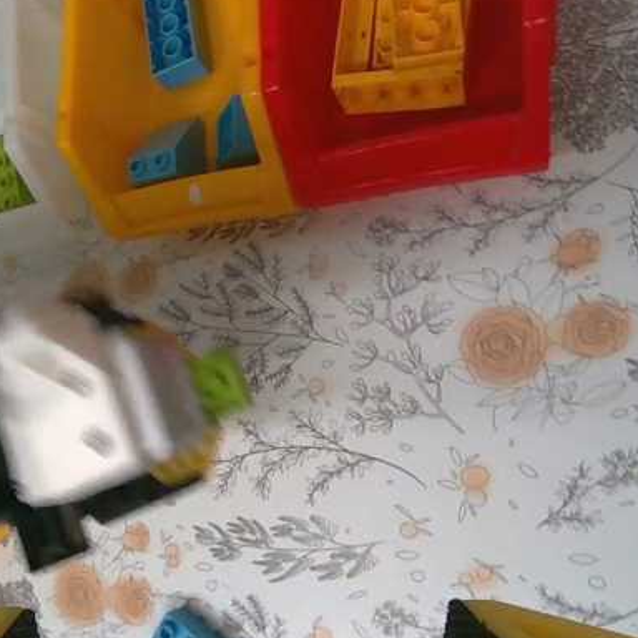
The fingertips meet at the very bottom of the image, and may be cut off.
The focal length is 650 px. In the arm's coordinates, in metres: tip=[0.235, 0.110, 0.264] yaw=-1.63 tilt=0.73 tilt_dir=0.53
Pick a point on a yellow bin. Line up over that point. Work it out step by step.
Yellow bin: at (113, 103)
Where the gripper would land: (468, 524)
Error right in the image ≈ -0.175 m
Error up in the image ≈ 0.245 m
Image right, in the arm's axes = (cos(yaw), sin(yaw)) = (cos(-1.63), sin(-1.63)) = (-0.059, -0.998)
Image up, in the arm's axes = (-sin(yaw), cos(yaw)) = (0.998, -0.059)
Move = error right * image right + error up * image up = -0.175 * (-0.059, -0.998) + 0.245 * (0.998, -0.059) = (0.255, 0.160) m
Target = tip + move = (0.235, 0.110) + (0.255, 0.160) = (0.490, 0.270) m
Distance to move = sqrt(0.255^2 + 0.160^2) = 0.301 m
Lined up to begin with (within 0.02 m)? 0.301 >= 0.02, so no
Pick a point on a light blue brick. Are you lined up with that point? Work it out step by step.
Light blue brick: at (175, 153)
Where the gripper would land: (468, 524)
Error right in the image ≈ -0.135 m
Error up in the image ≈ 0.205 m
Image right, in the arm's axes = (cos(yaw), sin(yaw)) = (cos(-1.63), sin(-1.63)) = (-0.059, -0.998)
Image up, in the arm's axes = (-sin(yaw), cos(yaw)) = (0.998, -0.059)
Move = error right * image right + error up * image up = -0.135 * (-0.059, -0.998) + 0.205 * (0.998, -0.059) = (0.213, 0.123) m
Target = tip + move = (0.235, 0.110) + (0.213, 0.123) = (0.448, 0.233) m
Distance to move = sqrt(0.213^2 + 0.123^2) = 0.246 m
Lined up (within 0.02 m)? 0.246 >= 0.02, so no
